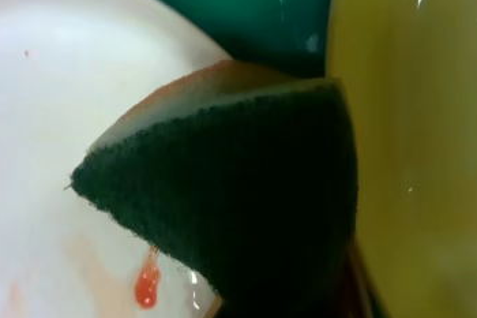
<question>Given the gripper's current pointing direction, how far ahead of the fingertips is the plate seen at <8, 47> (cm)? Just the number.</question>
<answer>4.9</answer>
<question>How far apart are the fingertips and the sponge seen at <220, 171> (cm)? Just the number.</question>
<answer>3.9</answer>
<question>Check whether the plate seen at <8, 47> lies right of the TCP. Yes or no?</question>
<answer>No</answer>
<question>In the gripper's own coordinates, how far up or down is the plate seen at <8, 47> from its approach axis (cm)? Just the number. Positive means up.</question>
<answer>4.4</answer>
